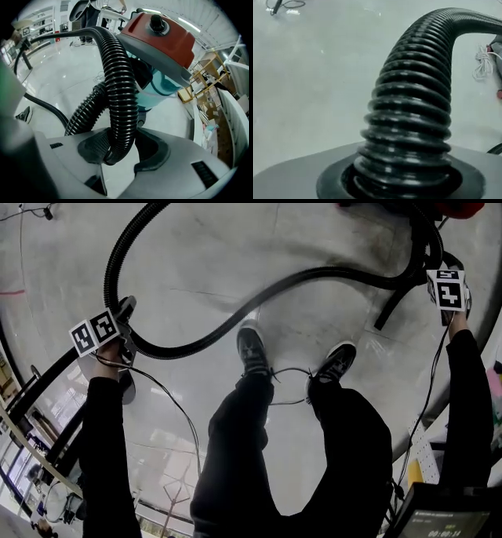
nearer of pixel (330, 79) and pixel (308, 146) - Pixel (308, 146)
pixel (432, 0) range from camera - 718 mm
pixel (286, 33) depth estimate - 548 mm
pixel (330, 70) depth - 478 mm
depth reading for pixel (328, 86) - 455 mm
